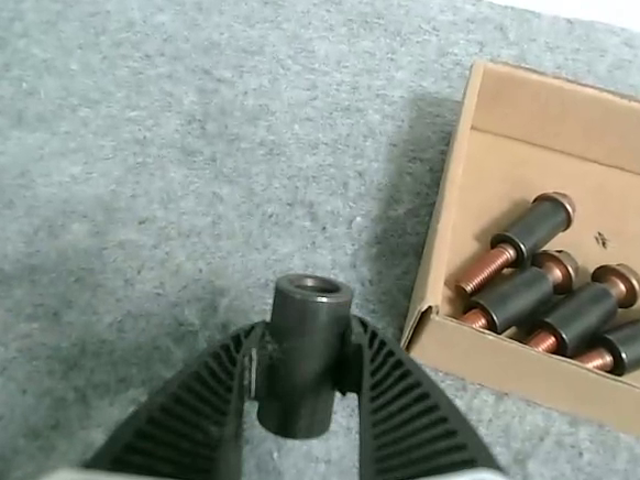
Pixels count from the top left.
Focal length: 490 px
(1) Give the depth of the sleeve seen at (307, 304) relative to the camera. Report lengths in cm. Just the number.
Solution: 11.7
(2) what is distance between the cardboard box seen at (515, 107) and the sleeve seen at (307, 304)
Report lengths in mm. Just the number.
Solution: 198
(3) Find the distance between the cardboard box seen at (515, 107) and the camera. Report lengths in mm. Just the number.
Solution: 261
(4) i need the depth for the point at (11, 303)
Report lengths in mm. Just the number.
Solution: 189
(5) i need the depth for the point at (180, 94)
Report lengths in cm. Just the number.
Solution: 27.2
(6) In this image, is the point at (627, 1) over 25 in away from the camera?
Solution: no
